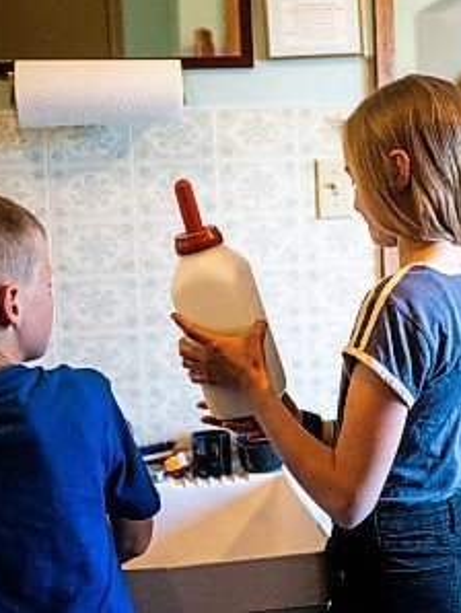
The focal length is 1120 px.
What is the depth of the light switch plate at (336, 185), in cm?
190.8
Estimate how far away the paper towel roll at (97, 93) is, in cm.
171.1
